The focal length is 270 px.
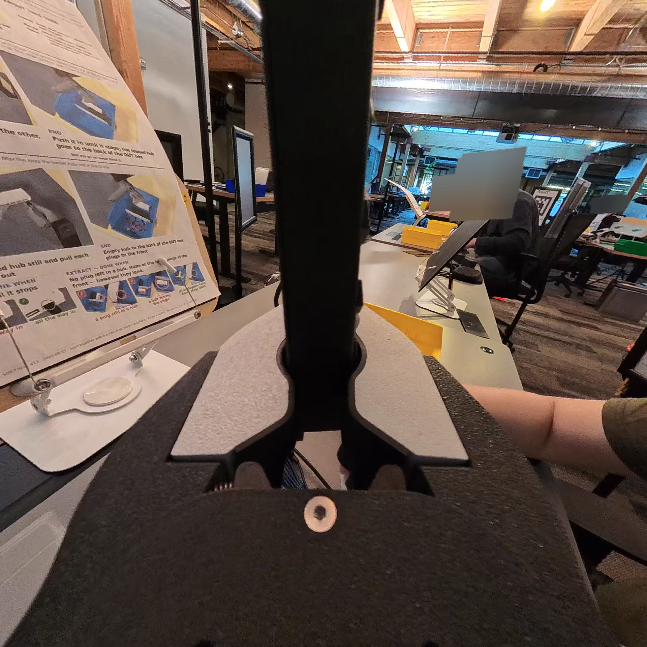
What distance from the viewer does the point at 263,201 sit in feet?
7.768

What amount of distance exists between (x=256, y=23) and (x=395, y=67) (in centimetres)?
260.5

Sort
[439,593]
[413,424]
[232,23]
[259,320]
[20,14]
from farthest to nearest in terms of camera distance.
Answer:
1. [232,23]
2. [20,14]
3. [259,320]
4. [413,424]
5. [439,593]

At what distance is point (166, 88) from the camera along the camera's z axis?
13.763ft

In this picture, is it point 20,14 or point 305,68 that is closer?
point 305,68

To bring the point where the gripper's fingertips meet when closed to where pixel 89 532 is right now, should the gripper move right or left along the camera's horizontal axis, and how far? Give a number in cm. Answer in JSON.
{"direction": "left", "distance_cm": 4.2}

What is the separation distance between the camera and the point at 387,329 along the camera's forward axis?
4.23 inches

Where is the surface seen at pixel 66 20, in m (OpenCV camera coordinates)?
(-0.328, -0.387, 0.347)

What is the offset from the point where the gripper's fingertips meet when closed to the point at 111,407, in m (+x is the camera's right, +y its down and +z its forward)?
(-0.316, 0.134, 0.261)

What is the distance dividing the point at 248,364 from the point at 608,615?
562 mm

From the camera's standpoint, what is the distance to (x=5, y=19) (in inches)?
11.36

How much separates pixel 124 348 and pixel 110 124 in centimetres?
28.3

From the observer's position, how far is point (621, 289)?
3.286 meters

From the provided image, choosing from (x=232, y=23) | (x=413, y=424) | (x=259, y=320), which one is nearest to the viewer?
(x=413, y=424)

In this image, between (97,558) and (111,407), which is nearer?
(97,558)

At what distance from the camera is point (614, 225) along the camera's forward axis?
13.004ft

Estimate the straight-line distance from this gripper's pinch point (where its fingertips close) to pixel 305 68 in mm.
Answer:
100

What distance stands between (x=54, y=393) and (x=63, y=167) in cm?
32.7

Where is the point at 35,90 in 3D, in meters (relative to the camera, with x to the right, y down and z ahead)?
(-0.304, -0.246, 0.287)

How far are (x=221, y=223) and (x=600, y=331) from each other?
404.9 cm

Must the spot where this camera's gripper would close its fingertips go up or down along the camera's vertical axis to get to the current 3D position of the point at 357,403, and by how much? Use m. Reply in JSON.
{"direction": "down", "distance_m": 0.031}

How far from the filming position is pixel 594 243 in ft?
12.078

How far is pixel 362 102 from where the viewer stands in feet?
0.184

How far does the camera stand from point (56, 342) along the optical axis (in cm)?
28.1

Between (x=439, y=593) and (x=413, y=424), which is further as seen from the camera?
(x=413, y=424)

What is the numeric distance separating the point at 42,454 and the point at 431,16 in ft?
22.080

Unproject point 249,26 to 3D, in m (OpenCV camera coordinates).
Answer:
(-1.187, -4.765, 4.354)
